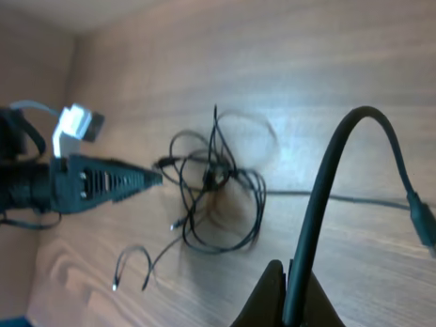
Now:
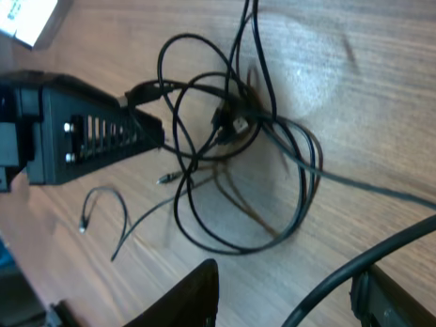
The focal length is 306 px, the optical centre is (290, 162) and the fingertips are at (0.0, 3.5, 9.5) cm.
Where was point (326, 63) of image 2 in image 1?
[259, 134]
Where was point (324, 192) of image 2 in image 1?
[269, 203]
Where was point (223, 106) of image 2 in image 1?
[208, 169]
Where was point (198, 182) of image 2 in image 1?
[197, 222]
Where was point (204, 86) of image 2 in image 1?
[196, 158]
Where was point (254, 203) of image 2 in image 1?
[232, 223]
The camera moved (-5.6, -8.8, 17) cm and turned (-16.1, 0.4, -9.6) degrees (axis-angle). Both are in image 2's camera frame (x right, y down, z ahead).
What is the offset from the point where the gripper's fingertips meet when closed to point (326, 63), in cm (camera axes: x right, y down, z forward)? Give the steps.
Same point in image 1: (259, 134)
Lens distortion: small
Without the rotation = (259, 134) rotated by (16.1, -0.4, 9.6) degrees = (268, 37)
Shift in x = 268 - 326 = -58 px
Pixels from centre = 268 - 290 = -22 px
Depth = (focal length * move right - pixels from centre * move ahead) / shift = (306 * (-5.6) - (-22) * 17) / (-58) = (-1713.6 - (-374)) / (-58) = -1339.6 / (-58) = 23.1 cm
Right of the camera = (x - centre x) * depth / focal length = (326 - 290) * 23.1 / 306 = 2.7 cm
Down from the camera = (y - centre y) * depth / focal length = (63 - 162) * 23.1 / 306 = -7.5 cm
Offset = (right, down, depth) - fingertips = (2.7, -7.5, 23.1) - (0.0, 3.5, 9.5) = (2.7, -11.0, 13.6) cm
Is that point where the fingertips would close? no
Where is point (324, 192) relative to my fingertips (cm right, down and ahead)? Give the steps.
Same point in image 1: (269, 203)
Lens distortion: small
Without the rotation = (269, 203) rotated by (16.1, -0.4, 9.6) degrees = (267, 113)
Shift in y = 113 - 192 = -79 px
Pixels from centre = 113 - 162 = -49 px
Depth = (focal length * move down - pixels from centre * move ahead) / shift = (306 * (-8.8) - (-49) * 17) / (-79) = (-2692.8 - (-833)) / (-79) = -1859.8 / (-79) = 23.5 cm
Right of the camera = (x - centre x) * depth / focal length = (324 - 290) * 23.5 / 306 = 2.6 cm
Down from the camera = (y - centre y) * depth / focal length = (192 - 162) * 23.5 / 306 = 2.3 cm
Offset = (right, down, depth) - fingertips = (2.6, 2.3, 23.5) - (0.0, 3.5, 9.5) = (2.6, -1.2, 14.0) cm
Is that point where the fingertips would close? no
